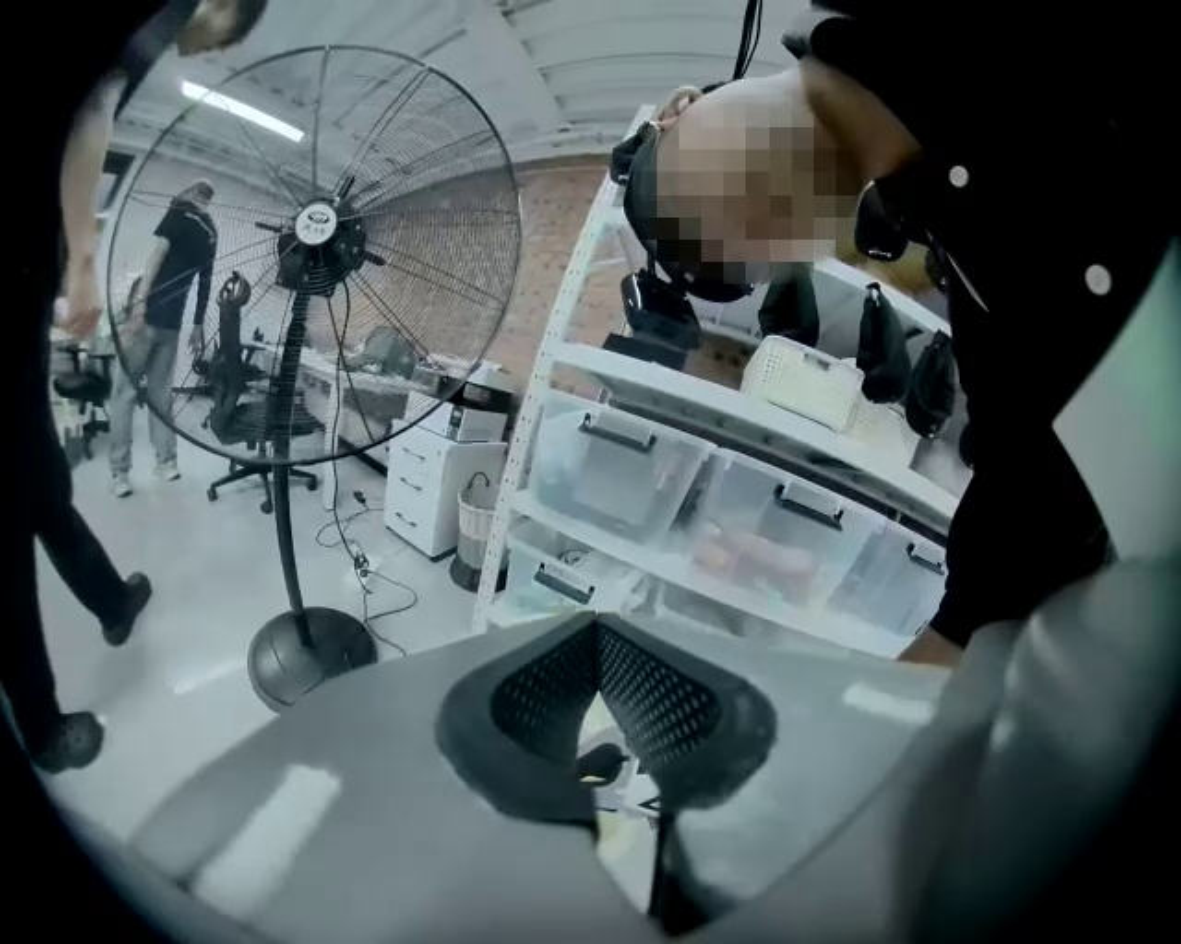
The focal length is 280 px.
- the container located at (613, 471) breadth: 368 millimeters
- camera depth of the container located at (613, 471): 632 millimeters
